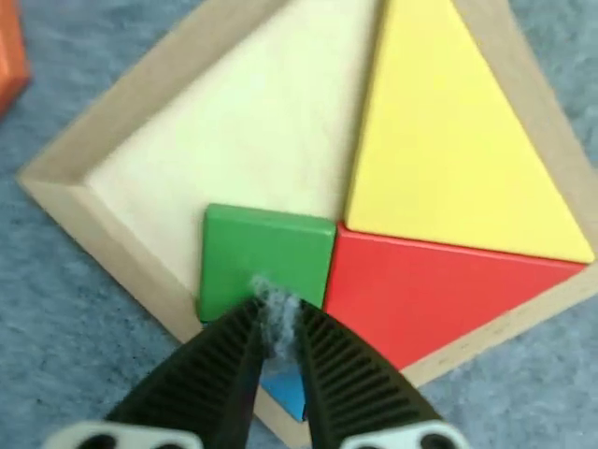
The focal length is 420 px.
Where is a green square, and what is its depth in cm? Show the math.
Position in the image: (281, 247)
Edge pixels: (202, 262), (328, 271)
Size in pixels = √((328 − 202)² + (271 − 262)²) = 126 px
True size ≈ 3.3 cm
Distance from the camera = focal length × true size / size in pixels = 420 × 3.3 / 126 = 11.0 cm
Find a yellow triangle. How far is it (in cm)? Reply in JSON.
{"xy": [449, 168], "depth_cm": 9.5}
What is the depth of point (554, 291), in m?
0.110
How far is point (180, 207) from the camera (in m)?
0.111
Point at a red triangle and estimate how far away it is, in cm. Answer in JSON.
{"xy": [409, 295], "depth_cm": 11.1}
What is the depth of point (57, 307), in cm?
12.8
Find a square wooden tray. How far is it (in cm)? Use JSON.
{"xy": [239, 109], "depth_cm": 9.9}
